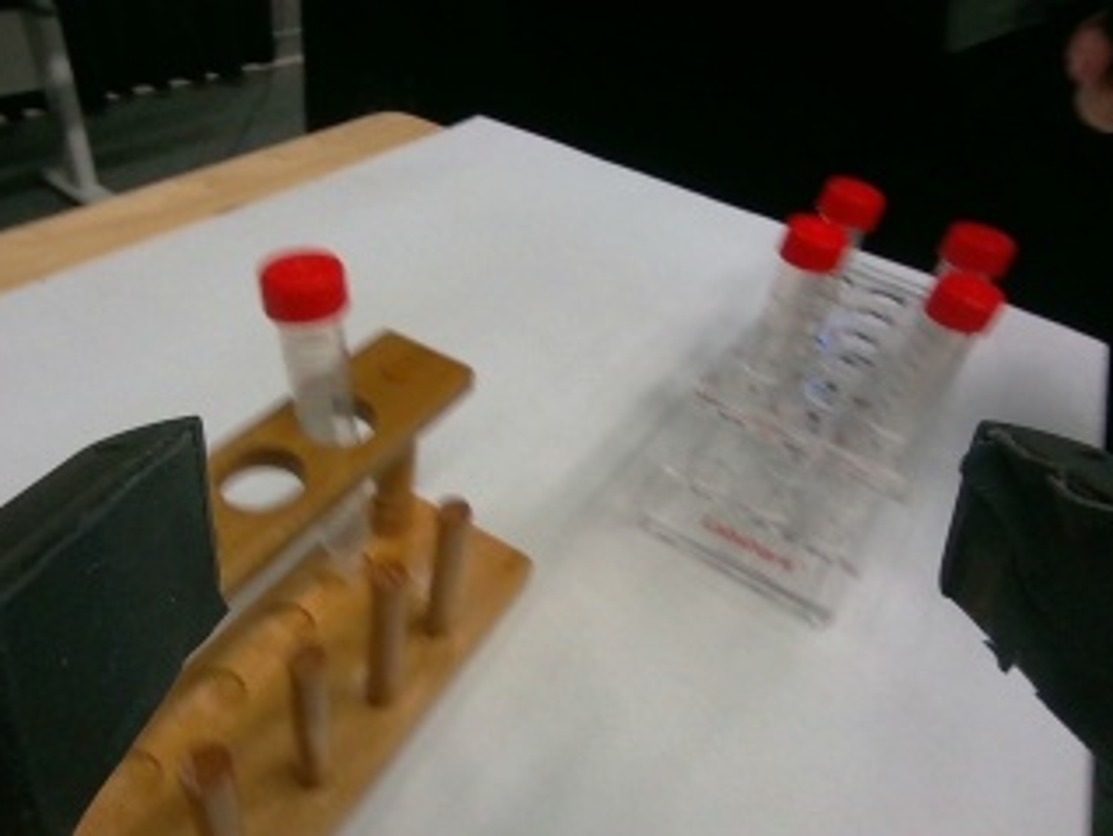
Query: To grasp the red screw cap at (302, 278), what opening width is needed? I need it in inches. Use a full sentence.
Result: The red screw cap at (302, 278) has a width of 0.8 in.
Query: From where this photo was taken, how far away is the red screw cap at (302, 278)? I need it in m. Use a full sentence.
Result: The distance between the lens and the red screw cap at (302, 278) is 0.180 m.
